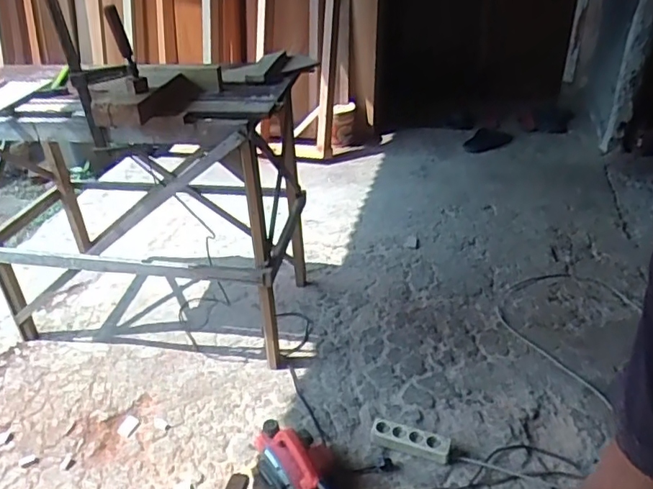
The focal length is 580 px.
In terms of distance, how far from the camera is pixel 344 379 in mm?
1709

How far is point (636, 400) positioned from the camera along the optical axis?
32.7 cm

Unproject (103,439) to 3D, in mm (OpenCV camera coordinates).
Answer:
(-618, 541, 1568)

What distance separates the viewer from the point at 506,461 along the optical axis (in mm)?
1476

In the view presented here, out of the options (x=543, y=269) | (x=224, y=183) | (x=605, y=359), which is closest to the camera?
(x=605, y=359)

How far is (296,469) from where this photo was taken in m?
1.352

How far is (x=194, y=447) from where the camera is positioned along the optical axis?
59.90 inches

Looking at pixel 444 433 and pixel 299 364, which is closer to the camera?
pixel 444 433

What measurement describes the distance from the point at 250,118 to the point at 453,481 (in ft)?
3.275

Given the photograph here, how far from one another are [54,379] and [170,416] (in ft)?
1.346

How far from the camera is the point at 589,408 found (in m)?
1.586

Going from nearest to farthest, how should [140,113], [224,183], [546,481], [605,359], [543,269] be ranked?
[140,113]
[546,481]
[605,359]
[224,183]
[543,269]

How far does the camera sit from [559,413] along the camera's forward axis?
5.213 ft

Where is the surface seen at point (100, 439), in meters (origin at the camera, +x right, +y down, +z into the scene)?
(-0.627, 0.541, 1.572)

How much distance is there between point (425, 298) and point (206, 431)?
86.6 centimetres

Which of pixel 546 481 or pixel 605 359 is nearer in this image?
pixel 546 481

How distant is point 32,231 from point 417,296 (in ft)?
5.472

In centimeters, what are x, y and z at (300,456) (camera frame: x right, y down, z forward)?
(-6.2, 49.8, 135.9)

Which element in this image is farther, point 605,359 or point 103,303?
point 103,303

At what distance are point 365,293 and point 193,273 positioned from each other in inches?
27.33

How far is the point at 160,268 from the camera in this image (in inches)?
62.21

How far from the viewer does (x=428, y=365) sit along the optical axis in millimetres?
1759

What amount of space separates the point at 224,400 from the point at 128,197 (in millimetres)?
1169
